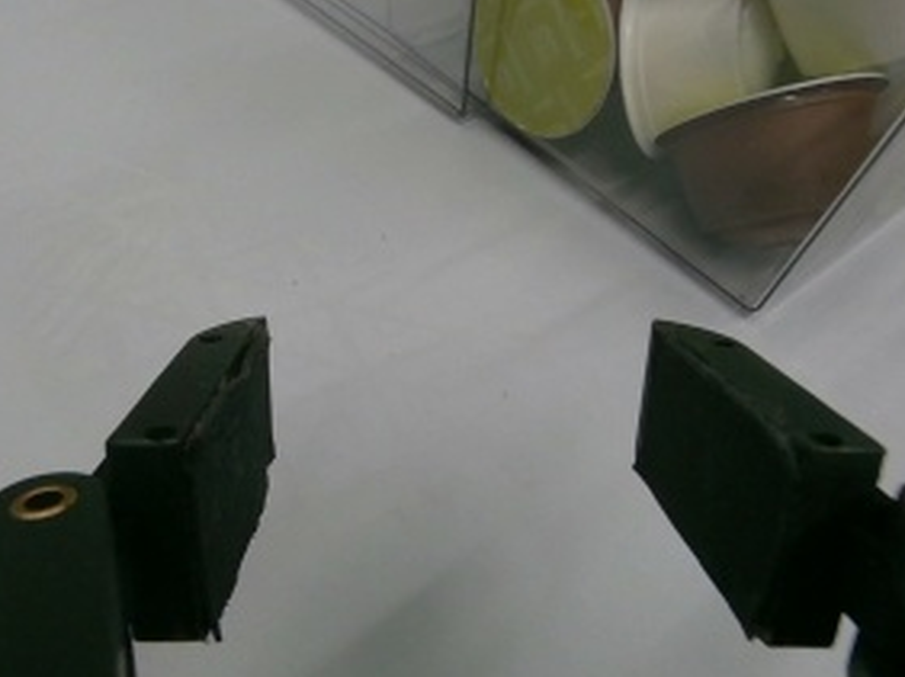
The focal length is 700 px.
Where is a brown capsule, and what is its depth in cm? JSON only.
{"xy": [775, 145], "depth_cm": 19.9}
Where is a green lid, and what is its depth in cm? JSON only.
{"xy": [543, 33], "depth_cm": 23.8}
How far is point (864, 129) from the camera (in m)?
0.181
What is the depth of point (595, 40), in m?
0.224
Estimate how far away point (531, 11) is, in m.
0.237
